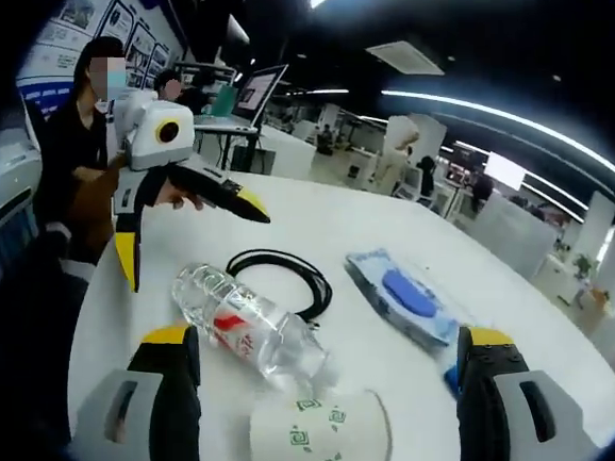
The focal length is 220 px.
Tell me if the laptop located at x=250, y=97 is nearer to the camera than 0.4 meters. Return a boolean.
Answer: False
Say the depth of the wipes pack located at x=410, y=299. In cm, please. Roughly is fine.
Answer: About 29 centimeters.
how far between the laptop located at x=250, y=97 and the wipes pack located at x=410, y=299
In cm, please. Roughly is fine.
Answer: About 82 centimeters.
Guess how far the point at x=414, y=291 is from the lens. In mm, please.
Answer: About 322 millimeters.
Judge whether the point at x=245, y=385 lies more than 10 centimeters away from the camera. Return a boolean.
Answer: True
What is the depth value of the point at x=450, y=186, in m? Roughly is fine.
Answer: About 3.29 meters.
